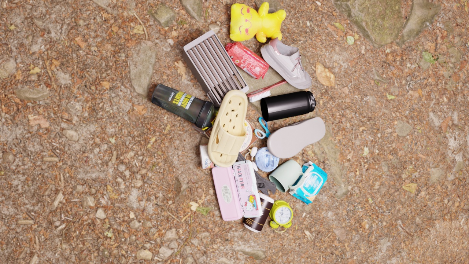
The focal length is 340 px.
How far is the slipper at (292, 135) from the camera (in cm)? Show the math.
Edge pixels: (268, 150), (324, 122)
Actual span parallel to the image plane ≈ 22.6 cm
Span in the image = √((324 − 268)² + (150 − 122)²) = 63 px
Depth = focal length × actual span / span in the image = 340 × 22.6 / 63 = 122.0 cm
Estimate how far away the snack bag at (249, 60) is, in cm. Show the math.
Edge pixels: (226, 45), (265, 74)
Actual span parallel to the image plane ≈ 17.2 cm
Span in the image = √((265 − 226)² + (74 − 45)²) = 49 px
Depth = focal length × actual span / span in the image = 340 × 17.2 / 49 = 119.3 cm
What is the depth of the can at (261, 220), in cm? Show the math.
Edge pixels: (267, 195), (249, 229)
Actual span parallel to the image plane ≈ 13.6 cm
Span in the image = √((267 − 249)² + (229 − 195)²) = 38 px
Depth = focal length × actual span / span in the image = 340 × 13.6 / 38 = 121.7 cm
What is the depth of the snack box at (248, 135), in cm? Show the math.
Edge pixels: (207, 137), (252, 124)
Actual span parallel to the image plane ≈ 16.5 cm
Span in the image = √((252 − 207)² + (137 − 124)²) = 47 px
Depth = focal length × actual span / span in the image = 340 × 16.5 / 47 = 119.4 cm
